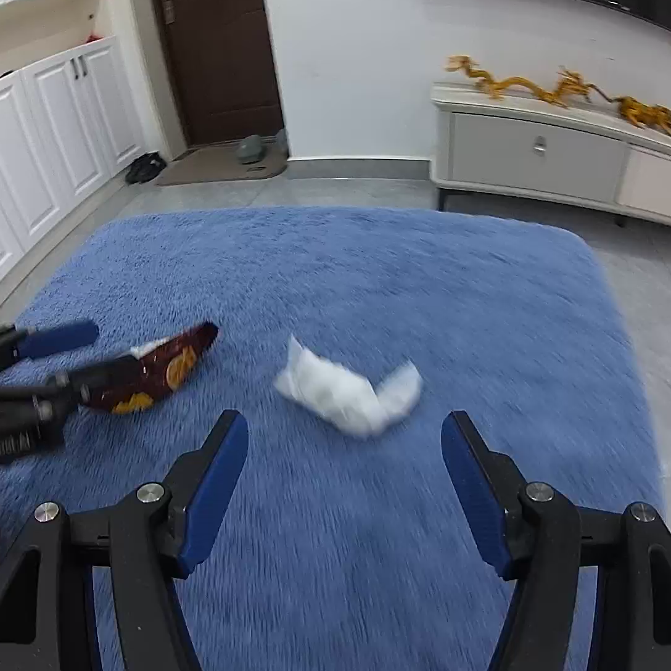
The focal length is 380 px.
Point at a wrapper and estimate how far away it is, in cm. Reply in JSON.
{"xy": [153, 374], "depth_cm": 20.4}
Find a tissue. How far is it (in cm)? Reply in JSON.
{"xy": [351, 388], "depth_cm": 18.5}
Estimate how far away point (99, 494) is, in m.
0.167
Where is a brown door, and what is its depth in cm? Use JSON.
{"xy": [215, 16], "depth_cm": 147.3}
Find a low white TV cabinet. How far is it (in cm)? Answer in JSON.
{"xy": [616, 169], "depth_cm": 89.7}
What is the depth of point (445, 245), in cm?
29.6
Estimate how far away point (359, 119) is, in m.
1.290
